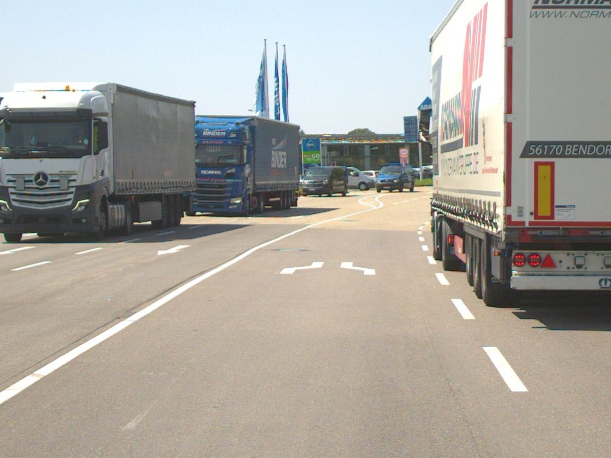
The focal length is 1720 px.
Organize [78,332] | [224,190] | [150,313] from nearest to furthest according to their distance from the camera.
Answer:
[78,332] → [150,313] → [224,190]

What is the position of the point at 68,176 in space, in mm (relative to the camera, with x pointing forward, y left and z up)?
(41690, 5725, 1263)

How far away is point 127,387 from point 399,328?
5333 millimetres

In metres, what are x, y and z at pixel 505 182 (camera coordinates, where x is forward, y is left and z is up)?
(16.91, -1.97, 0.45)

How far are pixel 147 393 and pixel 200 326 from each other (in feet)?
17.2

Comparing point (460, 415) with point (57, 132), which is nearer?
point (460, 415)

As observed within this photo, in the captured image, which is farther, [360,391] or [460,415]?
[360,391]

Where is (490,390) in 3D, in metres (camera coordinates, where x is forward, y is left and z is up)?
(12.28, -1.32, -1.14)

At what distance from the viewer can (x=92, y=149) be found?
41.9 m

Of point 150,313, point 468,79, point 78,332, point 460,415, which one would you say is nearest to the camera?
point 460,415

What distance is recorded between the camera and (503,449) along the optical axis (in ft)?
32.1

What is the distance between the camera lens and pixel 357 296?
71.2 ft

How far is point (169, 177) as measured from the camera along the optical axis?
163 feet

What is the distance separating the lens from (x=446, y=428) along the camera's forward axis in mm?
10475

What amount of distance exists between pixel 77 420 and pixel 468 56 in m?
14.1

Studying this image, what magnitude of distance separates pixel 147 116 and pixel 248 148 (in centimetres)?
2307

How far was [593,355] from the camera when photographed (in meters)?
14.5

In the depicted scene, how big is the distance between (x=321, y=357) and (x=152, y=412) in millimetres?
3654

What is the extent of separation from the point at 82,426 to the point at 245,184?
5736 centimetres

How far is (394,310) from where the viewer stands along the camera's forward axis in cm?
1946

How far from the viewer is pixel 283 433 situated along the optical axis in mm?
10280

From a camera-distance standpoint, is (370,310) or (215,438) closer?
(215,438)

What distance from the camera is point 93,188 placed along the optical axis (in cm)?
4169
